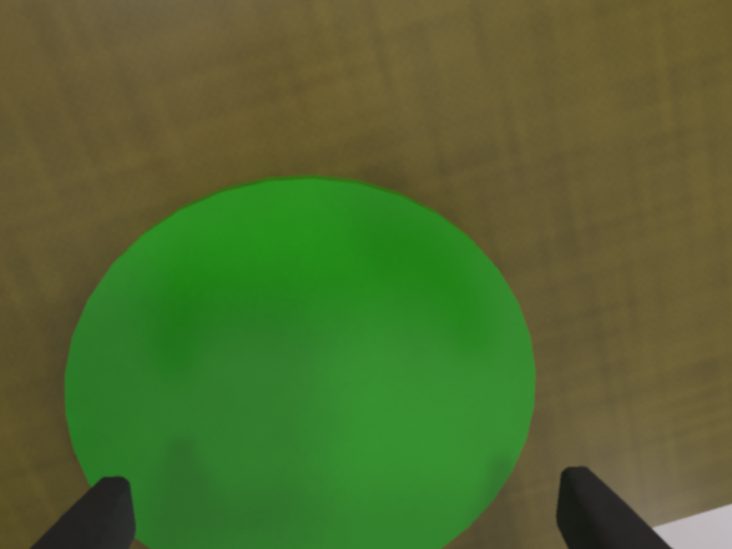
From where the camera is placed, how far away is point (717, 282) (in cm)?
14.4

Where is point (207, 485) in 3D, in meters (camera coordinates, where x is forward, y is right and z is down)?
(0.145, -0.034, 0.046)

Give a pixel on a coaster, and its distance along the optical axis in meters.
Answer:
(302,378), 0.138 meters

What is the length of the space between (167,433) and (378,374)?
4.6 centimetres

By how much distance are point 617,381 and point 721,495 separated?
4.6cm

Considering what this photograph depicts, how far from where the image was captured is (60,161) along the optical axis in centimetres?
12.3

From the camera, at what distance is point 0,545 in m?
0.150

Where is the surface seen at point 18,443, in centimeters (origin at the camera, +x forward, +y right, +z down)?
(14.1, -7.4, 3.6)

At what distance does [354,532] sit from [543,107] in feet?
0.332

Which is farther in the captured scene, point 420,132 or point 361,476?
point 361,476

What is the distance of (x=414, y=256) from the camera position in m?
0.131

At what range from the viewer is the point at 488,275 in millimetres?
134

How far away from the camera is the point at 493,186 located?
0.132 m

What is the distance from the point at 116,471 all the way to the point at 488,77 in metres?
0.110

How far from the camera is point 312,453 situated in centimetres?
14.4

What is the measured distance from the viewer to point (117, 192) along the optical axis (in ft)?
0.412
